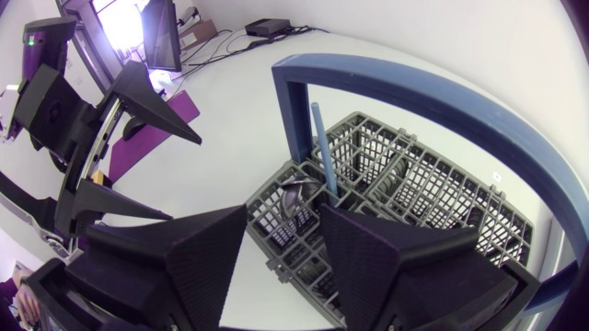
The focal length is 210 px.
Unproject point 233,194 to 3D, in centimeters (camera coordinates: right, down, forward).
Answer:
(-8.2, 6.2, 31.6)

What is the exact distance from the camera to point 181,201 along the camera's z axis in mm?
330

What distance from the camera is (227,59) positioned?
0.74 meters

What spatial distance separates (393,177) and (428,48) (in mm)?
520

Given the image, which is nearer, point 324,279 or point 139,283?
point 139,283

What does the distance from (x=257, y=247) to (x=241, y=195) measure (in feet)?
0.29

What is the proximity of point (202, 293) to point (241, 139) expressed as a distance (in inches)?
13.72

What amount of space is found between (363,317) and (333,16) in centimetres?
82.2

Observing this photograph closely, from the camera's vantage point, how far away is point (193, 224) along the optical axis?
7.1 centimetres

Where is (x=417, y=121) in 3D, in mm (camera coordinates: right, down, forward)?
(234, -59, 318)

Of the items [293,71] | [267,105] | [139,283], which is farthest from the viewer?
[267,105]

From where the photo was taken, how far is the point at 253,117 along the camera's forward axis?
43.4 cm

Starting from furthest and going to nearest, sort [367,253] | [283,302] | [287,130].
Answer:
[283,302]
[287,130]
[367,253]

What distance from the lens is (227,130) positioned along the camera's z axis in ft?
1.40

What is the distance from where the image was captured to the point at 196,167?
1.234 feet

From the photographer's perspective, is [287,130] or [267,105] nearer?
[287,130]

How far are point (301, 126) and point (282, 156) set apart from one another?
0.677 ft

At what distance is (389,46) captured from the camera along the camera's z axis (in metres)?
0.53

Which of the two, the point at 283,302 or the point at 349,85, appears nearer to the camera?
the point at 349,85

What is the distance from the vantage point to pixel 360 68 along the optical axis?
67mm

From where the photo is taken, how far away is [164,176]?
15.22 inches

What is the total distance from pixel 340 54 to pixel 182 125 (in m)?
0.12

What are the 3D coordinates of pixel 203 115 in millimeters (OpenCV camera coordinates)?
(-208, -101, 496)
